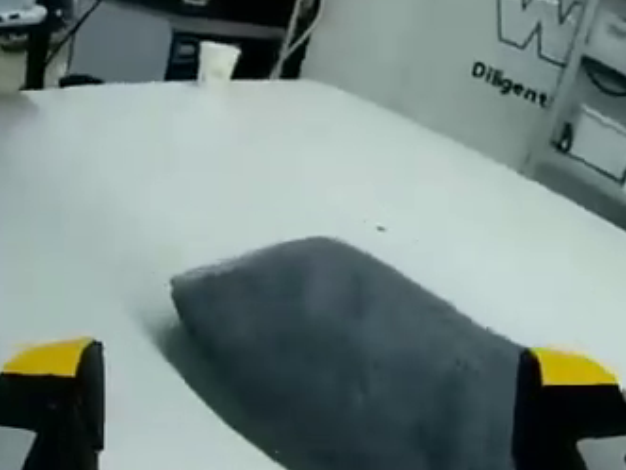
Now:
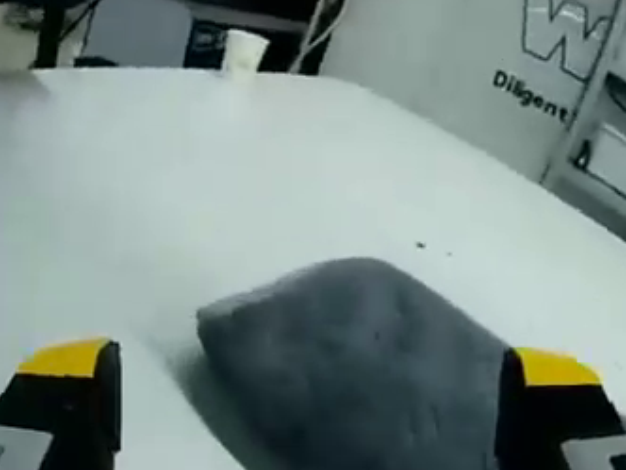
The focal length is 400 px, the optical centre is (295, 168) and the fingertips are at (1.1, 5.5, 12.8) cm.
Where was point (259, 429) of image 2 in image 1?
[232, 383]
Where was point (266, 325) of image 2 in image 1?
[231, 294]
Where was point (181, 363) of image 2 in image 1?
[158, 326]
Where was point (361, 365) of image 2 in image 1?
[320, 329]
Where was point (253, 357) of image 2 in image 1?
[223, 321]
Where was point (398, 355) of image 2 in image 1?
[356, 325]
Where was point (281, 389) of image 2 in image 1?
[250, 349]
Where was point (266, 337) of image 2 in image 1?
[232, 304]
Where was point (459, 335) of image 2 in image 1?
[420, 308]
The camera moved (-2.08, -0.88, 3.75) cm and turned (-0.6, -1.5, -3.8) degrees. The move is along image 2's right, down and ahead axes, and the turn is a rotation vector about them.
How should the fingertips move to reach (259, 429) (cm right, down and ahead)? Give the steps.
Same point in image 1: (232, 383)
Lens distortion: too large to triangulate
Depth by eye ≈ 15.7 cm
Right of the camera ≈ -1.7 cm
Down from the camera ≈ 12.1 cm
Offset = (right, down, depth) - fingertips = (-1.7, 12.1, 15.7) - (1.1, 5.5, 12.8) = (-2.8, 6.6, 2.9) cm
Between the fingers? no
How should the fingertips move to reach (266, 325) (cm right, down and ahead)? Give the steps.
Same point in image 1: (231, 294)
Lens distortion: small
Corrected for the turn = (231, 294) rotated by (0.6, 1.5, 3.8) degrees = (234, 285)
Disparity in y = 285 - 325 = -40 px
Pixels from centre = 285 - 168 = 117 px
Depth = (focal length × move down - pixels from centre × move ahead) / disparity = (400 × (-0.88) - 117 × 3.75) / (-40) = (-352 - 438.75) / (-40) = -790.75 / (-40) = 19.8 cm
Right of the camera ≈ -1.5 cm
Down from the camera ≈ 8.2 cm
Offset = (right, down, depth) - fingertips = (-1.5, 8.2, 19.8) - (1.1, 5.5, 12.8) = (-2.6, 2.7, 7.0) cm
Between the fingers? no
